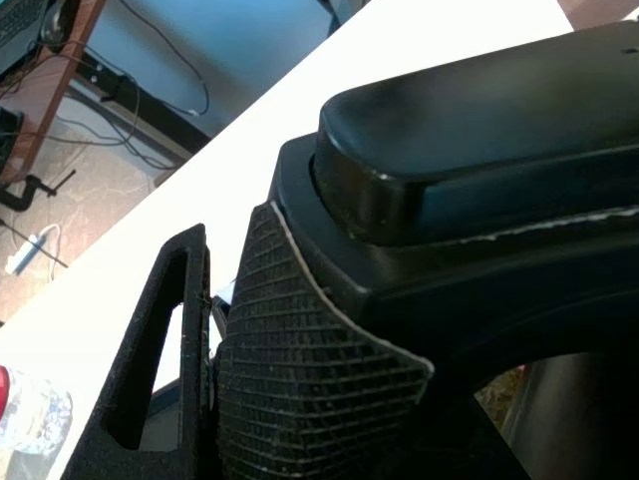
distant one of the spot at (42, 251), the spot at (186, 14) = The spot at (42, 251)
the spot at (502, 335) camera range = 6cm
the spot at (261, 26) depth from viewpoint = 182cm
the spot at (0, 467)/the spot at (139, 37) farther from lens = The spot at (139, 37)
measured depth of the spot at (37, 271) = 248cm
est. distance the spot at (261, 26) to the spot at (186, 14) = 21cm
